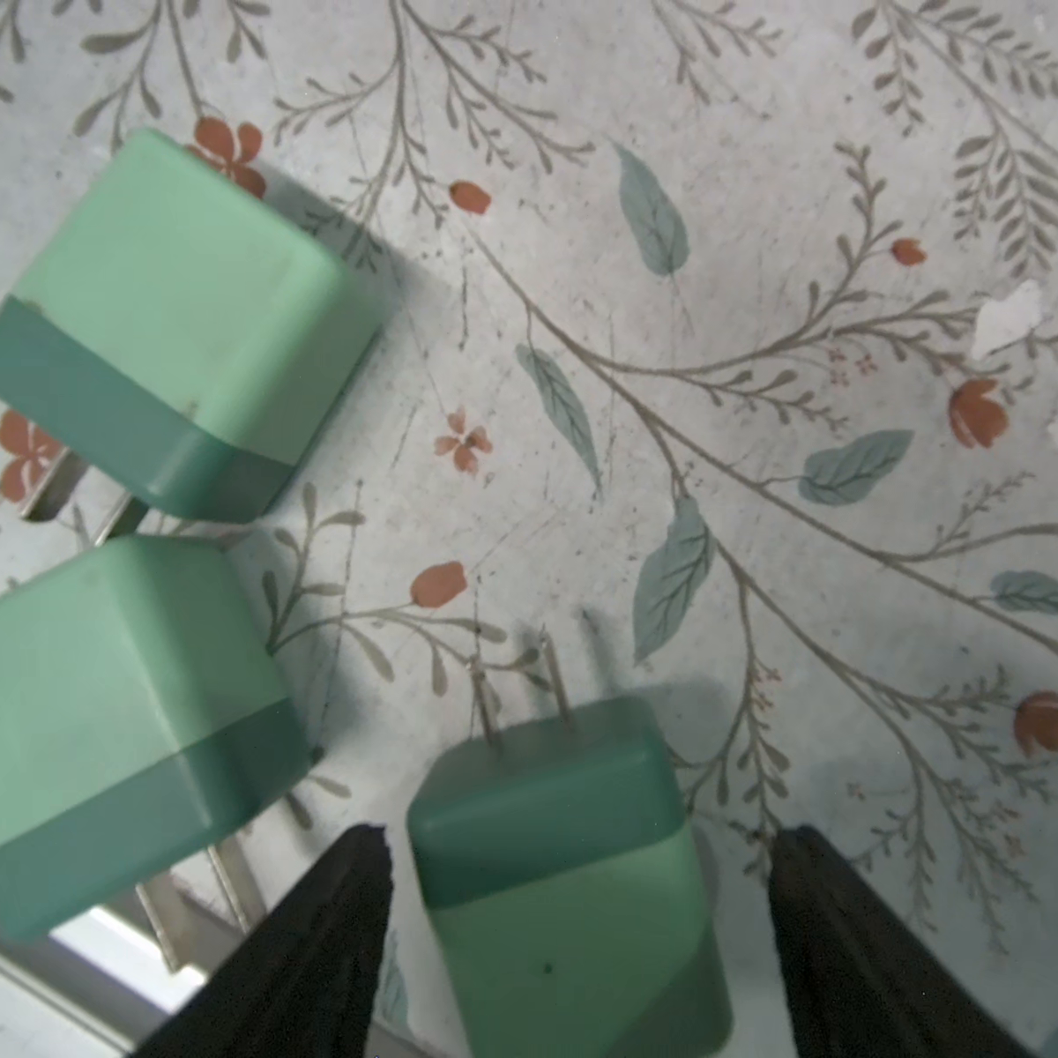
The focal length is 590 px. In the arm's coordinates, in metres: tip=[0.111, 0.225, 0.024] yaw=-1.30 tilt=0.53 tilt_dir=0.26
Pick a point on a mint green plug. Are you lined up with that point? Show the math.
Mint green plug: at (564, 880)
Where the gripper would land: (597, 861)
Offset right in the picture ≈ -0.005 m
Offset up in the picture ≈ 0.002 m
Picture right, in the arm's axes = (cos(yaw), sin(yaw)) = (cos(-1.30), sin(-1.30)) = (0.267, -0.964)
Picture up, in the arm's axes = (-sin(yaw), cos(yaw)) = (0.964, 0.267)
Move = offset right × picture right + offset up × picture up = -0.005 × (0.267, -0.964) + 0.002 × (0.964, 0.267) = (0.001, 0.005) m
Target = tip + move = (0.111, 0.225) + (0.001, 0.005) = (0.112, 0.230) m
Distance to move = √(0.001² + 0.005²) = 0.005 m
Lined up (within 0.02 m)? 0.005 < 0.02, so yes
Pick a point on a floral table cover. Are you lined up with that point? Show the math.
Floral table cover: at (956, 550)
Where the gripper would land: (597, 861)
Offset right in the picture ≈ 0.070 m
Offset up in the picture ≈ 0.047 m
Picture right, in the arm's axes = (cos(yaw), sin(yaw)) = (cos(-1.30), sin(-1.30)) = (0.267, -0.964)
Picture up, in the arm's axes = (-sin(yaw), cos(yaw)) = (0.964, 0.267)
Move = offset right × picture right + offset up × picture up = 0.070 × (0.267, -0.964) + 0.047 × (0.964, 0.267) = (0.064, -0.055) m
Target = tip + move = (0.111, 0.225) + (0.064, -0.055) = (0.175, 0.170) m
Distance to move = √(0.064² + (-0.055)²) = 0.084 m
Lined up (within 0.02 m)? 0.084 ≥ 0.02, so no
